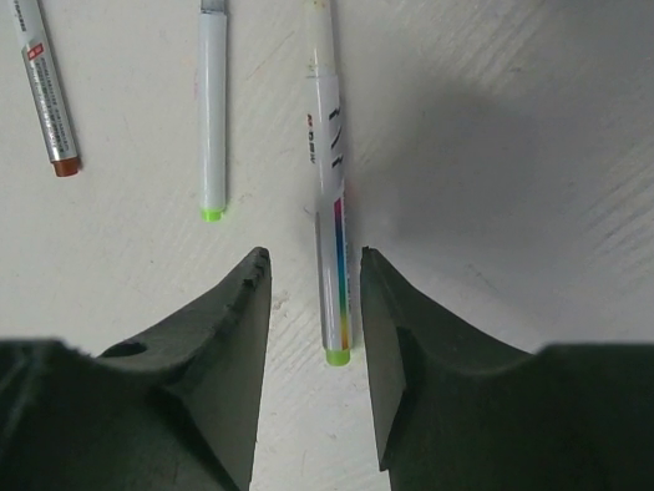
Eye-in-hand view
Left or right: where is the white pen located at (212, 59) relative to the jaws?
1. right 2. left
2. left
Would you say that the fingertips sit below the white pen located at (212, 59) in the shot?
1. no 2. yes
2. yes
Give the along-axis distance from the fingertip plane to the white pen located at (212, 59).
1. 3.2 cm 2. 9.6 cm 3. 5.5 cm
3. 5.5 cm
